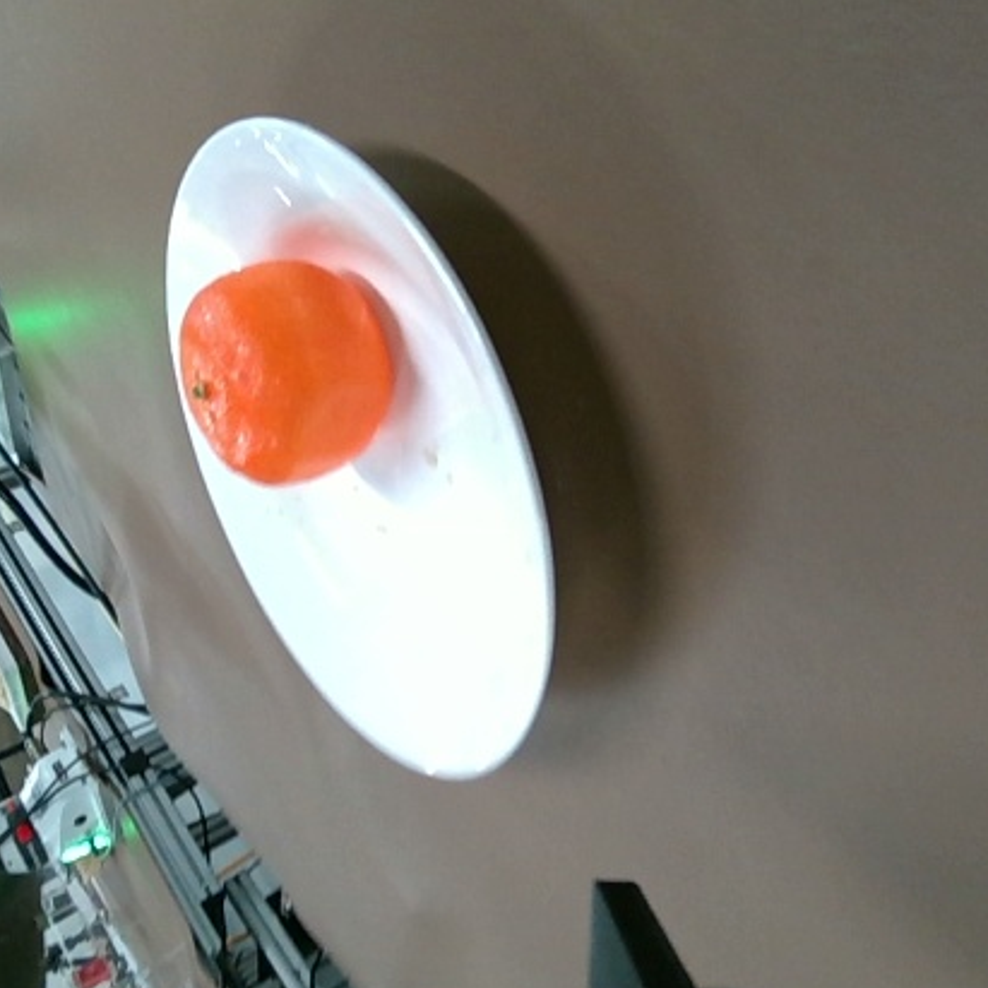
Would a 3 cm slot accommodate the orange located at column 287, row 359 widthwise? no
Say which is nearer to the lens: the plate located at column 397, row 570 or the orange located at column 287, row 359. the orange
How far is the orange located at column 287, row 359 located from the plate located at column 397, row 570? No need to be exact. about 0.09 m
